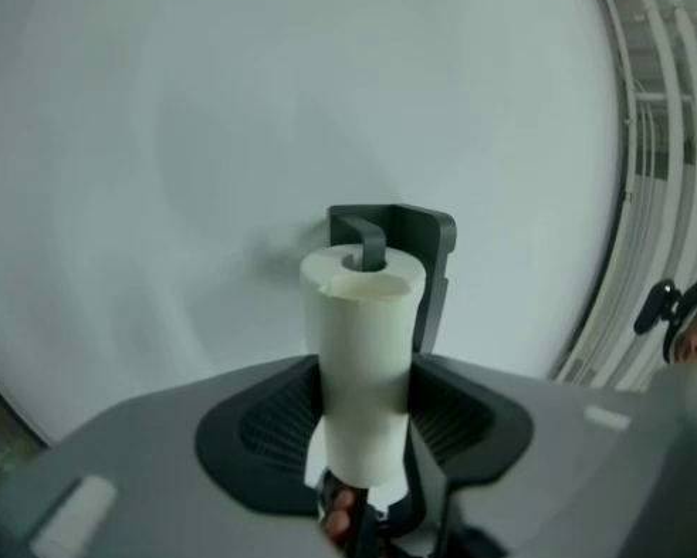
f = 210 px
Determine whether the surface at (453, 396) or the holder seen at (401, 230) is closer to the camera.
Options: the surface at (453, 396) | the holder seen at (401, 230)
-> the surface at (453, 396)
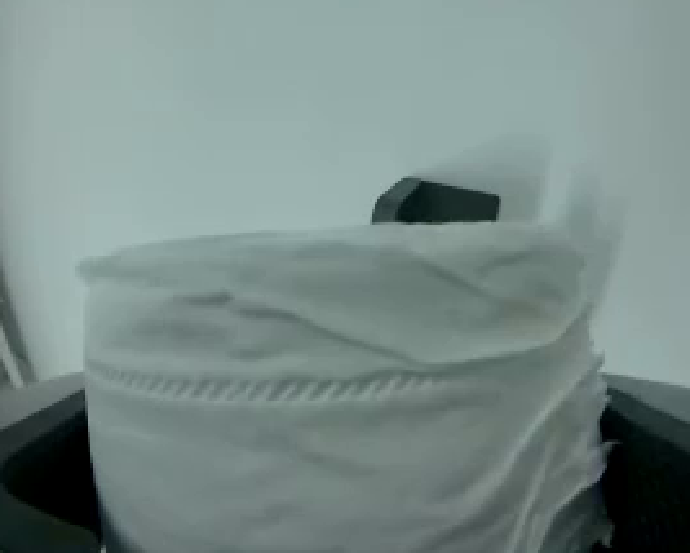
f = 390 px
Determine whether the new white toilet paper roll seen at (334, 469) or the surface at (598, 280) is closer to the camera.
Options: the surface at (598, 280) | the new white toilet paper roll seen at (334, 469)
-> the new white toilet paper roll seen at (334, 469)
